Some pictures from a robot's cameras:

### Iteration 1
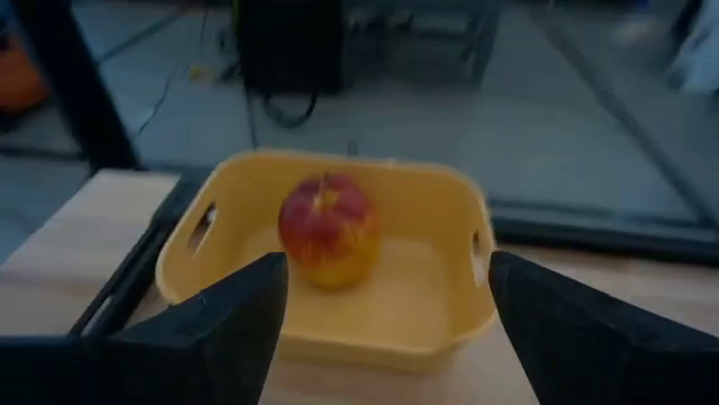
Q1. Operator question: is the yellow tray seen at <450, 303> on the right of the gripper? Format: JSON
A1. {"result": true}


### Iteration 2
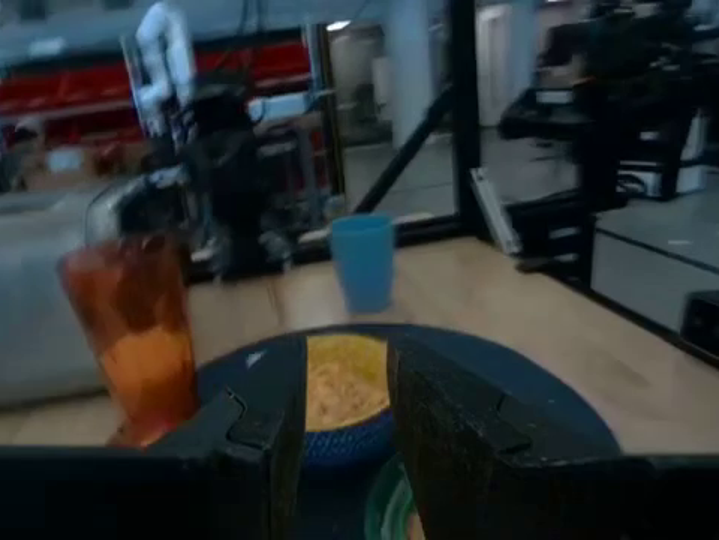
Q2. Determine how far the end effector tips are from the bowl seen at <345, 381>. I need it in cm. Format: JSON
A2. {"result_cm": 25.8}

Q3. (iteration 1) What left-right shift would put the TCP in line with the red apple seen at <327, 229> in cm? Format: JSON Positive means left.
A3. {"left_cm": 3.3}

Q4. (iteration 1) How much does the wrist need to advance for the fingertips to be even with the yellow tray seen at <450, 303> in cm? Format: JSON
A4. {"result_cm": 14.6}

